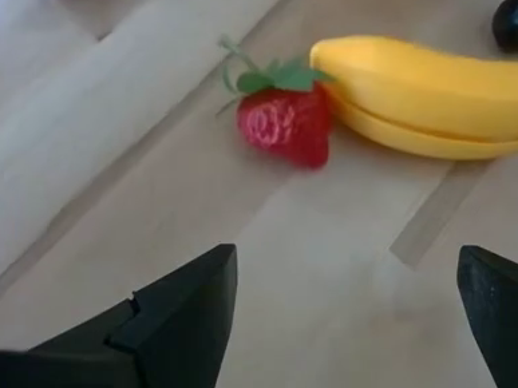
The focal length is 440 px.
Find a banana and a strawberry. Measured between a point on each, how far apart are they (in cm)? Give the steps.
Banana: pixel (442, 105), depth: about 13.9 cm
Strawberry: pixel (284, 107), depth: about 13.4 cm
Offset across the image: about 5.1 cm
Depth offset = 13.9 - 13.4 = 0.5 cm
Total distance = sqrt(offset across the image^2 + depth offset^2) = sqrt(5.1^2 + 0.5^2) = 5.1 cm
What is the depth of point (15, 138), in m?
0.150
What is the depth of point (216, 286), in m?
0.086
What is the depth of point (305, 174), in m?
0.159
